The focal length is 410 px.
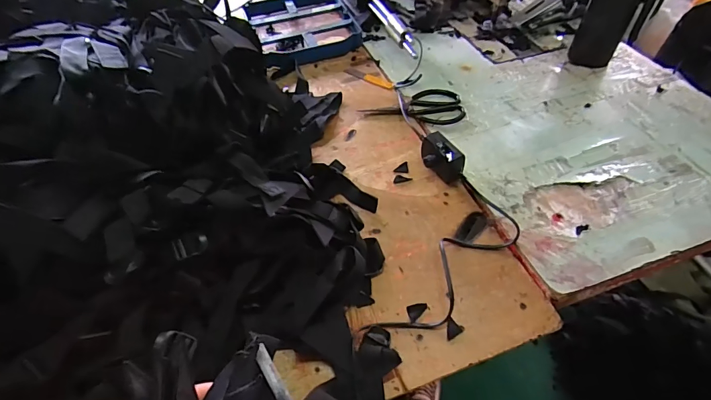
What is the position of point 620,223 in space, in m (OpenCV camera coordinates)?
(0.343, 0.030, 0.525)

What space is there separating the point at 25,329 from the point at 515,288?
52.1 centimetres

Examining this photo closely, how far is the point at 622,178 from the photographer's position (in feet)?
1.87

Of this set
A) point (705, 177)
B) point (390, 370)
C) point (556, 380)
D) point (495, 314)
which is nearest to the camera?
point (390, 370)

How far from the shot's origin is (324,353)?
0.44 metres

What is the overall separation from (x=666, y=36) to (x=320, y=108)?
146.9 cm

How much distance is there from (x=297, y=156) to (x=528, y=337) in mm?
365

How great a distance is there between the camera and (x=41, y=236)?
39.4cm

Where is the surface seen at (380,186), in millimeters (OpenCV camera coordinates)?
(38, -21, 606)

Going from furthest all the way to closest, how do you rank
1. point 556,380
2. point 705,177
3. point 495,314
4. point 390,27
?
1. point 556,380
2. point 390,27
3. point 705,177
4. point 495,314

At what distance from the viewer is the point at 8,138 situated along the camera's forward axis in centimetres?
43.6

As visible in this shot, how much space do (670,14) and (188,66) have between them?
1.77m

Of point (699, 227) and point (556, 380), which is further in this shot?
point (556, 380)

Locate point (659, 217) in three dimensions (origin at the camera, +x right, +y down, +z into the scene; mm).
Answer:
(389, 23, 520)

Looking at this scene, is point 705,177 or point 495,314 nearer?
point 495,314

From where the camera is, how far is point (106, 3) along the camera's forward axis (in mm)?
582

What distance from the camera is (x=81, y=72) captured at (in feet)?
1.41

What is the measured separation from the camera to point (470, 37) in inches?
33.49

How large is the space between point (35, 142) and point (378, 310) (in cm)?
42.3

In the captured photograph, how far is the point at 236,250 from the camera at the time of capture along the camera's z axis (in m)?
0.47

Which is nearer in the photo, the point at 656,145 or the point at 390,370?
the point at 390,370

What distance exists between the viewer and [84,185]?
16.59 inches

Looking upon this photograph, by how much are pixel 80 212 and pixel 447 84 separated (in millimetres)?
605
